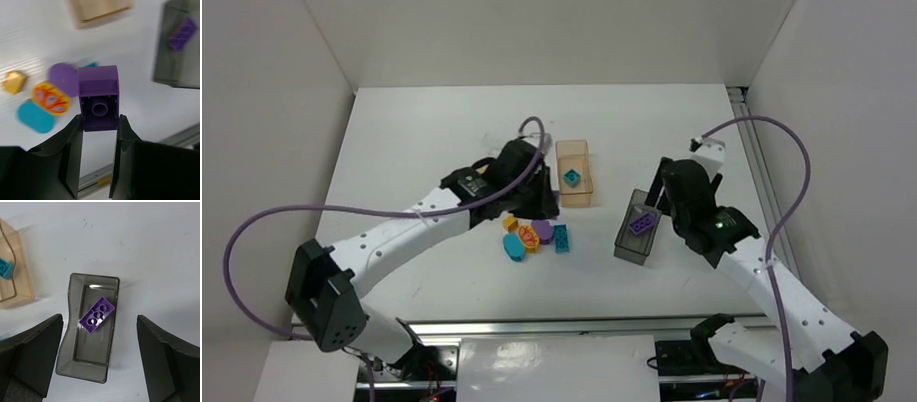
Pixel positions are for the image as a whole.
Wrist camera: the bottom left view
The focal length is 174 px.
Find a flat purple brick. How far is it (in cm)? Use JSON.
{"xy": [97, 315], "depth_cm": 30.6}
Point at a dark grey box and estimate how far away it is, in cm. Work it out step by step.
Location: (93, 276)
Endpoints: (80, 379), (96, 275)
Span in the image = √((96 − 80)² + (379 − 275)²) = 105 px
Physical span ≈ 15.7 cm
Depth = focal length × physical span / span in the image = 174 × 15.7 / 105 = 26.0 cm
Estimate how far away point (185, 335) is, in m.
0.302
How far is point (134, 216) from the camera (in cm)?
34.1
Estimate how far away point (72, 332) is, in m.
0.308
